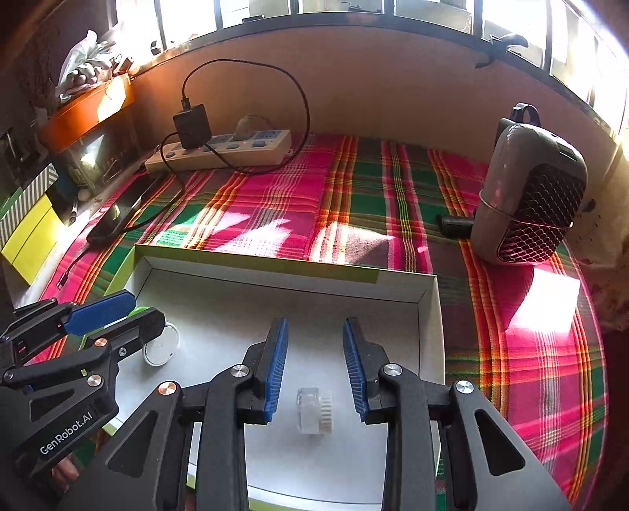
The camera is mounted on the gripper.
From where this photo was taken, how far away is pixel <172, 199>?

0.273 m.

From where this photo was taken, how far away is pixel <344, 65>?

0.271 m.

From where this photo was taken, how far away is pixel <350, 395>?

0.130 m.

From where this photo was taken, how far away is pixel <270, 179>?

0.282 m.

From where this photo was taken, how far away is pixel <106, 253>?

0.222 m.

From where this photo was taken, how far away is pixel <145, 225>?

0.247 m.

